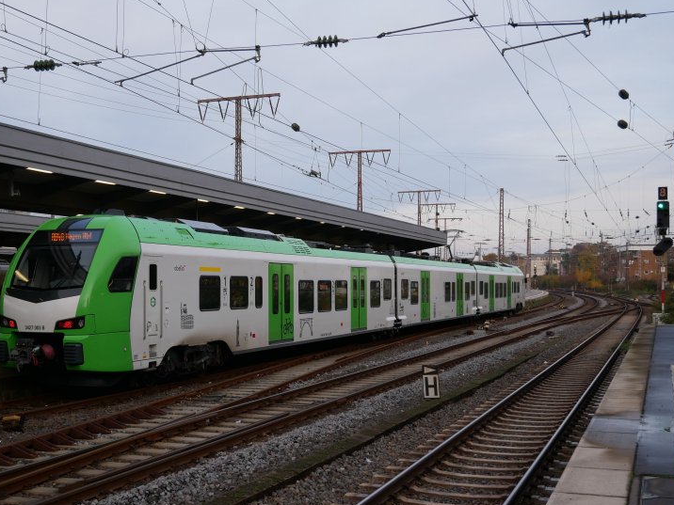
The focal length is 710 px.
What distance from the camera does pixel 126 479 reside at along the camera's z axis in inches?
286

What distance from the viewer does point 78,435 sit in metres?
9.36

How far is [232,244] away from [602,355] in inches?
445

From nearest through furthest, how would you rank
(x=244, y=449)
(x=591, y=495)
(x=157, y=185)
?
(x=591, y=495) < (x=244, y=449) < (x=157, y=185)

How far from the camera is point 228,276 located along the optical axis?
1466 cm

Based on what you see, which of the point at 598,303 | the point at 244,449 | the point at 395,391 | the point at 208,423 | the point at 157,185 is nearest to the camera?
the point at 244,449

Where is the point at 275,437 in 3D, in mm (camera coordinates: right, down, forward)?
(-823, 2474, 9432)

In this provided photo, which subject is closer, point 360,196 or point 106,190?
point 106,190

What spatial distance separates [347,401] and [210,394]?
264 cm

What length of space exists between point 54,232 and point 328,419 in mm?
5974

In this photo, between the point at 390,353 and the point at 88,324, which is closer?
the point at 88,324

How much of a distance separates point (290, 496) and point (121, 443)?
2.65 m

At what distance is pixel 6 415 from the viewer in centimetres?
1072

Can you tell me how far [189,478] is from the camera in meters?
7.45

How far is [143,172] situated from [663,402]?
40.7ft

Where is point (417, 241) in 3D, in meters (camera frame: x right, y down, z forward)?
(4.27, -0.60, 37.72)

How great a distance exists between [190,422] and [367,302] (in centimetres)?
1220

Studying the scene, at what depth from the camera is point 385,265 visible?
23.0 m

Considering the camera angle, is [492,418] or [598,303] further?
[598,303]

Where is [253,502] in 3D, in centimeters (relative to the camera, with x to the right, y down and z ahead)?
(-80, 241, 681)

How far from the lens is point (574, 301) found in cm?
6243

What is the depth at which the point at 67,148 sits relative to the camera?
15299 mm

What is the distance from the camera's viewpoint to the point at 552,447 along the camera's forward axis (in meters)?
8.80
